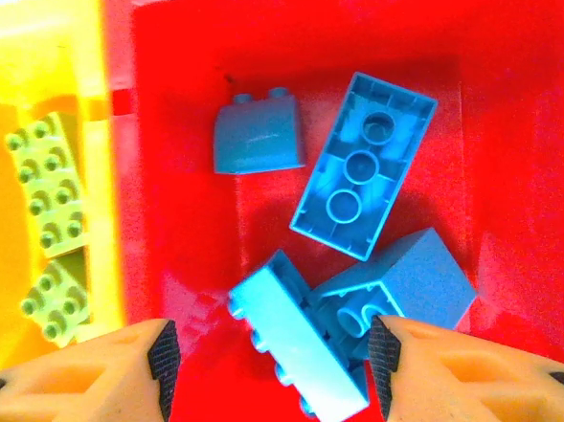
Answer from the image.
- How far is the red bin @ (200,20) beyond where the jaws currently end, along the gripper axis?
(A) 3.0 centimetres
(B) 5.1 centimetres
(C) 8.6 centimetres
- B
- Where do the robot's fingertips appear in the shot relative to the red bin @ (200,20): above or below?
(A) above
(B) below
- B
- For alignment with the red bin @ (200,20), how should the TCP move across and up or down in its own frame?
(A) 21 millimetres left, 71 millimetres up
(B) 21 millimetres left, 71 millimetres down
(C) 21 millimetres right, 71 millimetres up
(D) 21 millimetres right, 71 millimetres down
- A
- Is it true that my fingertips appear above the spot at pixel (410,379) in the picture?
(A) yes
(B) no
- A
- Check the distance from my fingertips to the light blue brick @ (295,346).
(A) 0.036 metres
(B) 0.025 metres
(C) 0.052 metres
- C
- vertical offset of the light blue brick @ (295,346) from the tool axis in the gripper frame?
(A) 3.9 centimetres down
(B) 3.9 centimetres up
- A
